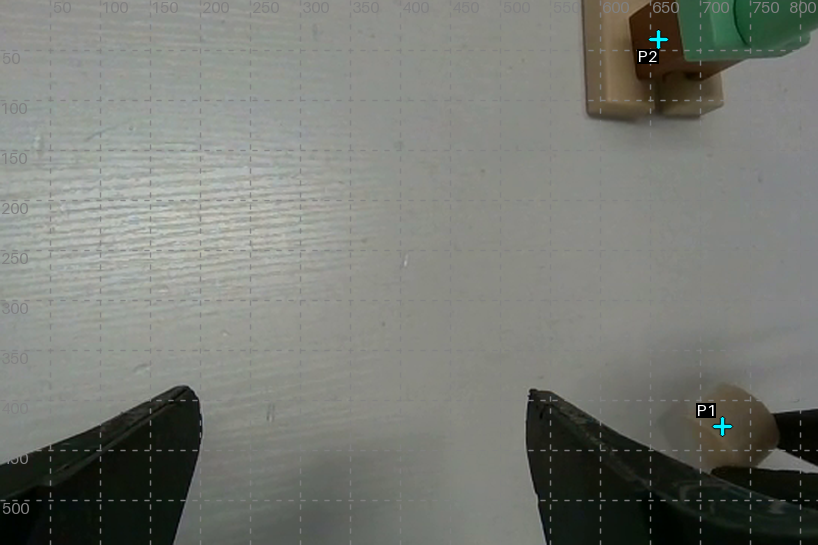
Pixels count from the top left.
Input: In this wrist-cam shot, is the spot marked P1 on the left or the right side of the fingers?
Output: right
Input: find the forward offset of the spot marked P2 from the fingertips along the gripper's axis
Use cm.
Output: 18.6
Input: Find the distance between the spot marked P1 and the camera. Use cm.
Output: 26.8
